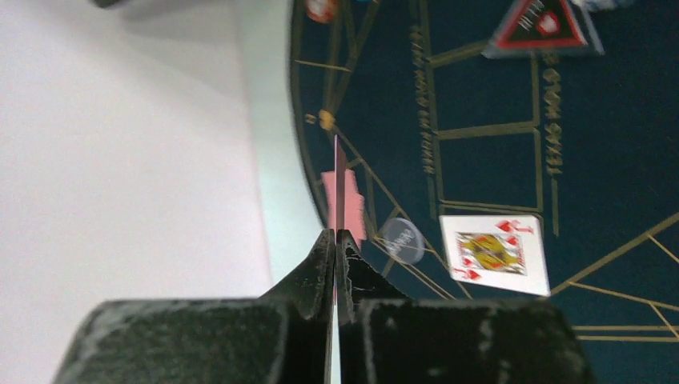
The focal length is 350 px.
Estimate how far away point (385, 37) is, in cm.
33.2
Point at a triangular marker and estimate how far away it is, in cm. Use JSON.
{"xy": [540, 27], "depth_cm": 21.7}
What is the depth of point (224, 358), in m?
0.03
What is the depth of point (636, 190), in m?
0.20
